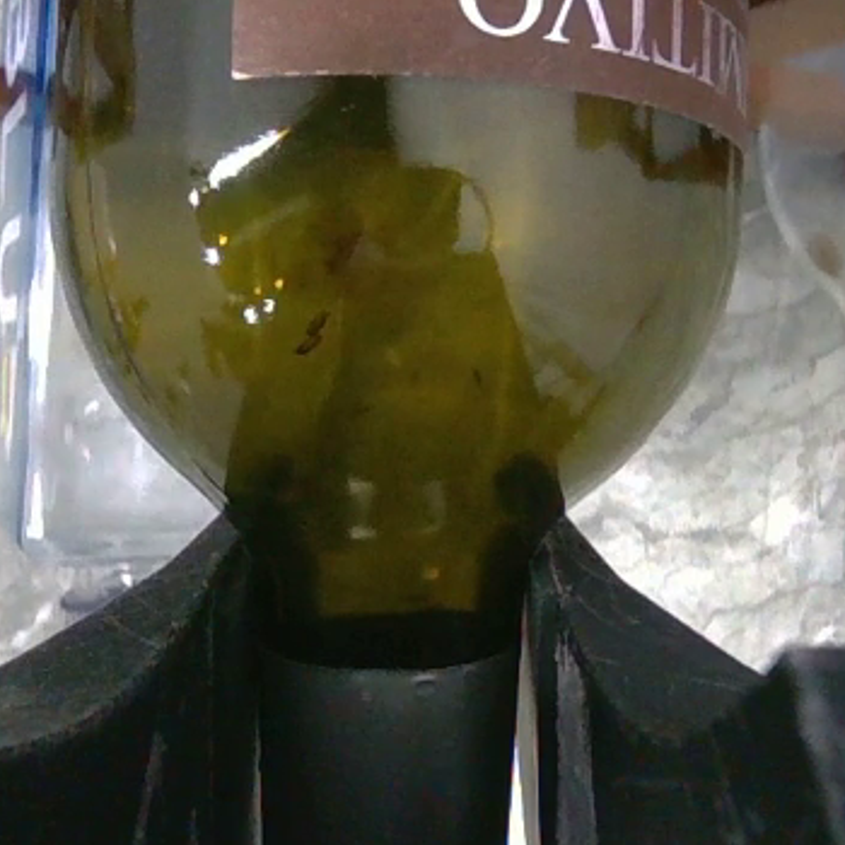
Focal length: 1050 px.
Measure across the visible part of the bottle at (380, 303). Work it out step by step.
True span ≈ 6.4 cm
Endpoints: (78, 300), (720, 308)
Apparent span = sqrt((720 - 78)^2 + (308 - 300)^2) = 642 px
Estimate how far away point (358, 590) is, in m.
0.104
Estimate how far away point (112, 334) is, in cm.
10.1
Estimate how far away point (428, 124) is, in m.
0.083
